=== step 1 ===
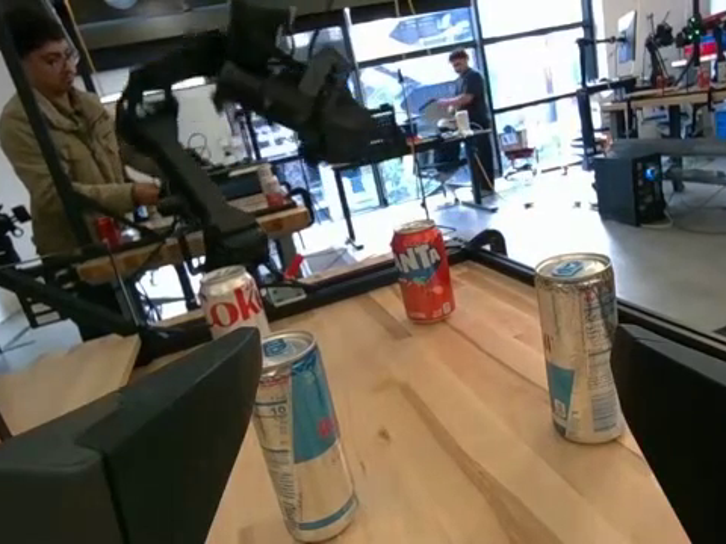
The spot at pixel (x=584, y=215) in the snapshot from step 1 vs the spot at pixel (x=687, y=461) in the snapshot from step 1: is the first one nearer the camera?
No
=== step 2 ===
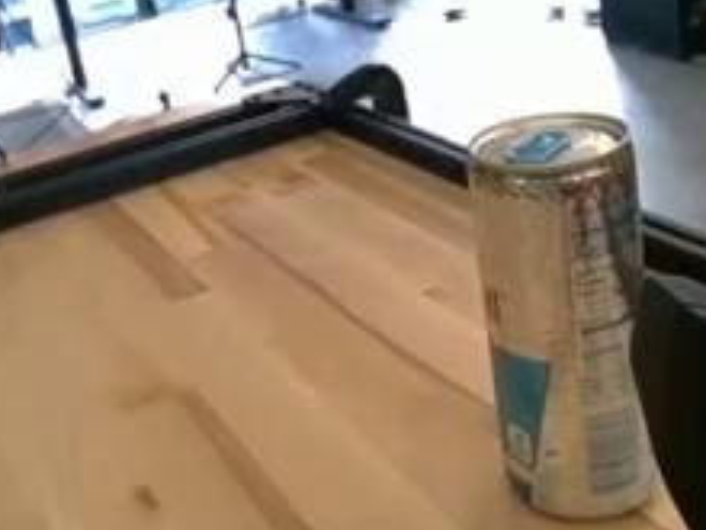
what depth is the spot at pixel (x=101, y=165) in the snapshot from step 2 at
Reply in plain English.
The z-distance from the camera to the spot at pixel (x=101, y=165) in the snapshot from step 2 is 2.6 ft.
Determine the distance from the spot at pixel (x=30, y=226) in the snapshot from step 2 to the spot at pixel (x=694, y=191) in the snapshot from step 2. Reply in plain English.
Taking depth into account, the spot at pixel (x=30, y=226) in the snapshot from step 2 and the spot at pixel (x=694, y=191) in the snapshot from step 2 are 7.1 ft apart.
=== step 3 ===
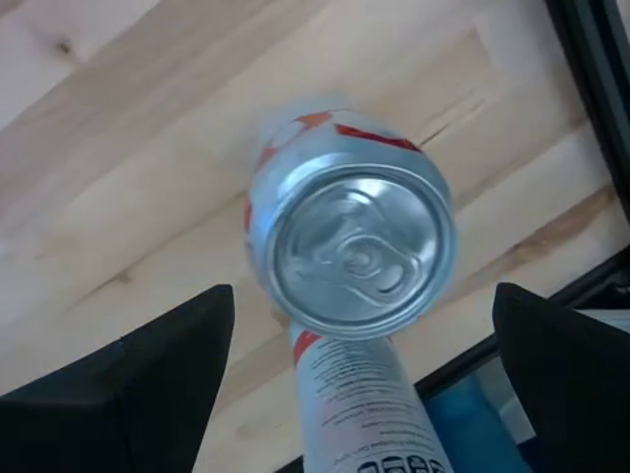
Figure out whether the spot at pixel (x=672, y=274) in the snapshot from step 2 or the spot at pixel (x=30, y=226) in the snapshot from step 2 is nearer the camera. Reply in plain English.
Between the spot at pixel (x=30, y=226) in the snapshot from step 2 and the spot at pixel (x=672, y=274) in the snapshot from step 2, the lens is nearest to the spot at pixel (x=672, y=274) in the snapshot from step 2.
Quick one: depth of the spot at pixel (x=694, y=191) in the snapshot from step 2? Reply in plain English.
The spot at pixel (x=694, y=191) in the snapshot from step 2 has a depth from the camera of 8.7 ft.
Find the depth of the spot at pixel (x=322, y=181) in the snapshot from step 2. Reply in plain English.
The camera is separated from the spot at pixel (x=322, y=181) in the snapshot from step 2 by 2.4 ft.
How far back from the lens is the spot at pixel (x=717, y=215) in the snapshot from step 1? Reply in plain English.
Looking through the camera, the spot at pixel (x=717, y=215) in the snapshot from step 1 is about 10.2 ft away.
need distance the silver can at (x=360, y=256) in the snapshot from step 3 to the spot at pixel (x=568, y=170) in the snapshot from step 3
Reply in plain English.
As the crow flies, the silver can at (x=360, y=256) in the snapshot from step 3 to the spot at pixel (x=568, y=170) in the snapshot from step 3 is 0.6 ft.
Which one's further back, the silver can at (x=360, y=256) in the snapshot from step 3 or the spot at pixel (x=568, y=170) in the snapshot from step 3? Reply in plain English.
For the silver can at (x=360, y=256) in the snapshot from step 3 versus the spot at pixel (x=568, y=170) in the snapshot from step 3, the deeper object is the spot at pixel (x=568, y=170) in the snapshot from step 3.
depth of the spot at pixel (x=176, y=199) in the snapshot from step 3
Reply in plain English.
The spot at pixel (x=176, y=199) in the snapshot from step 3 appears at a camera distance of 0.8 ft.
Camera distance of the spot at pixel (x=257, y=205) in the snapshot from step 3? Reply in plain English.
The camera sees the spot at pixel (x=257, y=205) in the snapshot from step 3 at a depth of 0.4 ft.
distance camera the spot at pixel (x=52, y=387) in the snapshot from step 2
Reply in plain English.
The estimated depth of the spot at pixel (x=52, y=387) in the snapshot from step 2 from the camera is 1.7 ft.
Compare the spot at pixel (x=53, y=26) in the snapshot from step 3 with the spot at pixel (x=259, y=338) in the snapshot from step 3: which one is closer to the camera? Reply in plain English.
The nearer to the camera, of the spot at pixel (x=53, y=26) in the snapshot from step 3 and the spot at pixel (x=259, y=338) in the snapshot from step 3, is the spot at pixel (x=53, y=26) in the snapshot from step 3.
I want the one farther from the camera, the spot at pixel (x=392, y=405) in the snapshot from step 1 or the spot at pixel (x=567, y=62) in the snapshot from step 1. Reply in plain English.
Checking the spot at pixel (x=392, y=405) in the snapshot from step 1 against the spot at pixel (x=567, y=62) in the snapshot from step 1, the farther from the camera turns out to be the spot at pixel (x=567, y=62) in the snapshot from step 1.
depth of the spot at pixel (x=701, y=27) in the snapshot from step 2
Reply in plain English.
The spot at pixel (x=701, y=27) in the snapshot from step 2 is at a depth of 11.3 ft.
